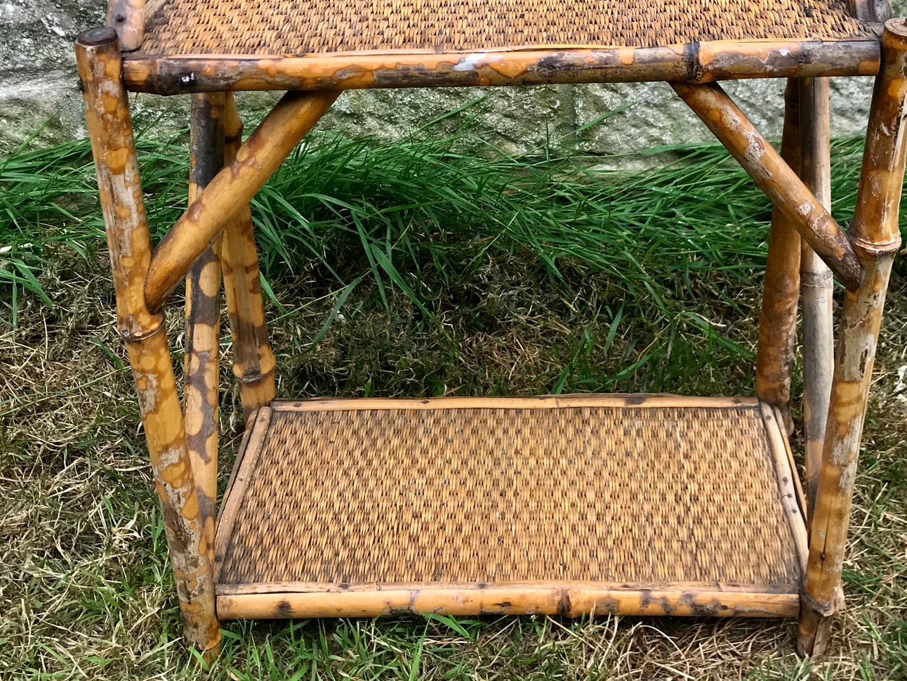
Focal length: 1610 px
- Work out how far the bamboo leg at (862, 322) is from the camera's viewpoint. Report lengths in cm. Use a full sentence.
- The bamboo leg at (862, 322) is at a depth of 100.5 centimeters.
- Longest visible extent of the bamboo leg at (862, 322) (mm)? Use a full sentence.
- Physically, the bamboo leg at (862, 322) is about 397 millimeters in length.
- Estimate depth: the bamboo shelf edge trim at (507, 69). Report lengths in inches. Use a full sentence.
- From the lens, the bamboo shelf edge trim at (507, 69) is about 36.8 inches away.
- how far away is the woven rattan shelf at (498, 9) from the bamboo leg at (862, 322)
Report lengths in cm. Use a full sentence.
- The direct distance between the bamboo leg at (862, 322) and the woven rattan shelf at (498, 9) works out to 29.8 centimeters.
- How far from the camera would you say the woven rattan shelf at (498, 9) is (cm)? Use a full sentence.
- The woven rattan shelf at (498, 9) is at a depth of 99.0 centimeters.
